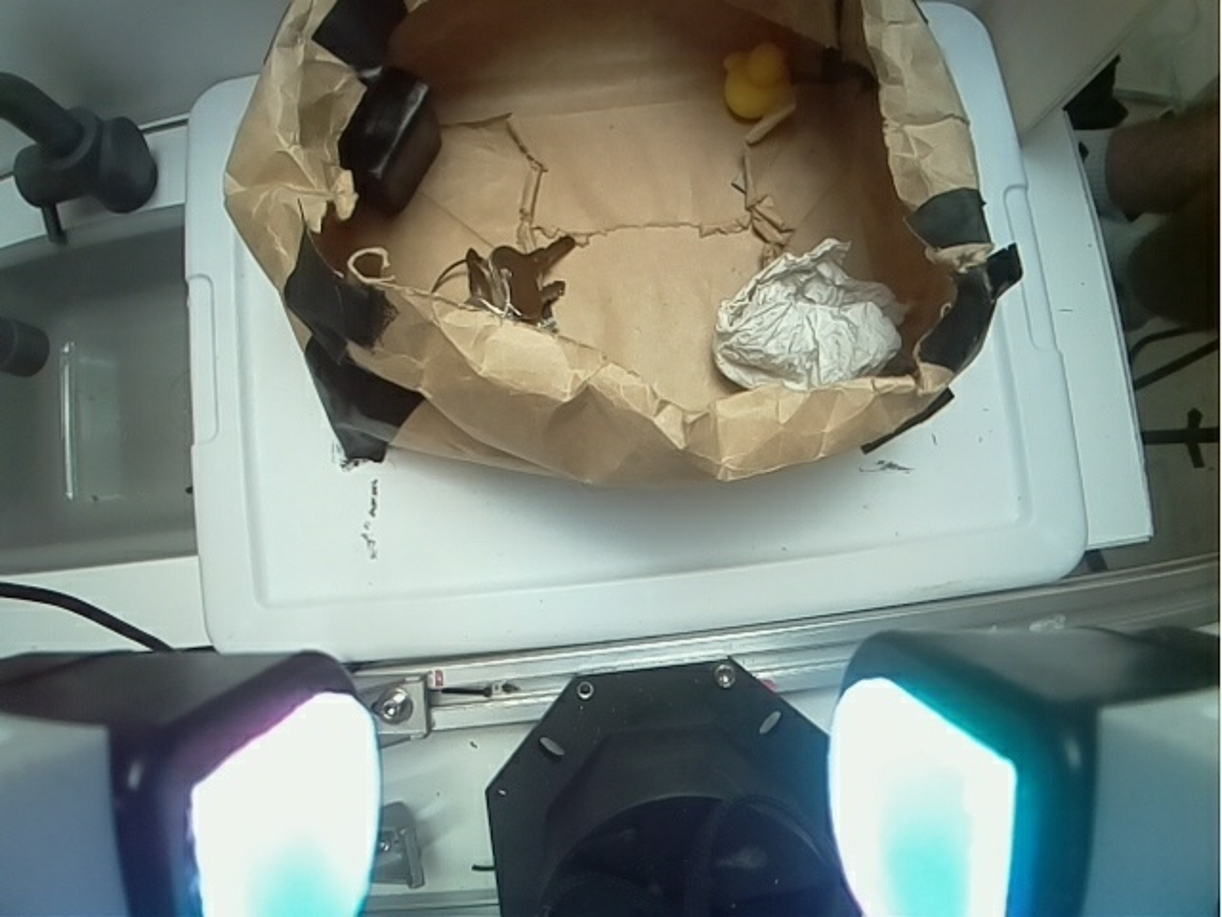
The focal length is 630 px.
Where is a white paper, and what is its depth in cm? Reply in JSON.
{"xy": [806, 321], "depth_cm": 25.0}
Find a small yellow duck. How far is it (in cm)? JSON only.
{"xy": [758, 81], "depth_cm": 28.3}
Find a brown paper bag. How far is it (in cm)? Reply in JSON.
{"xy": [556, 392], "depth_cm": 18.3}
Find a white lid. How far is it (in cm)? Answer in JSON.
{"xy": [631, 554], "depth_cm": 29.0}
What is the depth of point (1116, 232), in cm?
29.7
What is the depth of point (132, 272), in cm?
31.7
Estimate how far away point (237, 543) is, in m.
0.29
